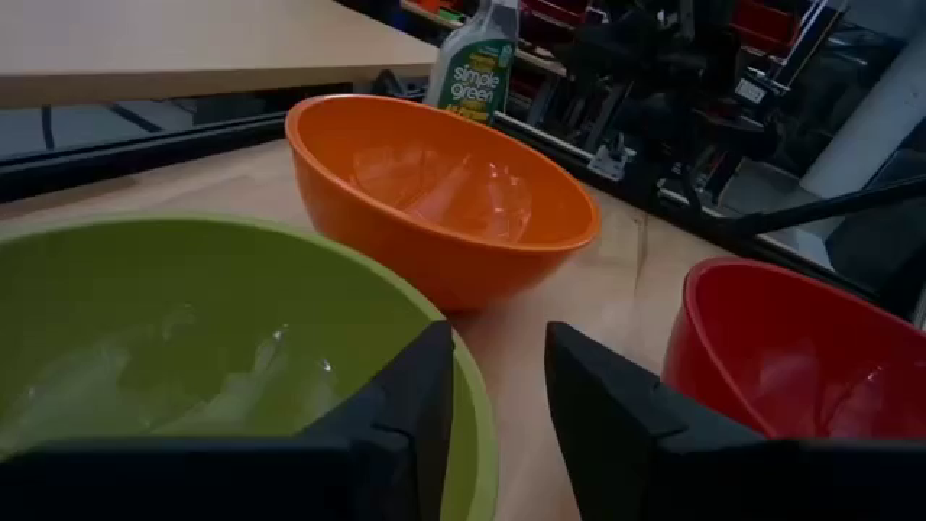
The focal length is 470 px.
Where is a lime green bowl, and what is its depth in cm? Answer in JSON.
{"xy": [168, 311], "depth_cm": 20.3}
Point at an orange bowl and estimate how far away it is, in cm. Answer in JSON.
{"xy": [426, 188], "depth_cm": 41.1}
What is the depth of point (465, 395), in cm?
17.1
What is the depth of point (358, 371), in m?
0.216
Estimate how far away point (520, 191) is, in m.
0.404
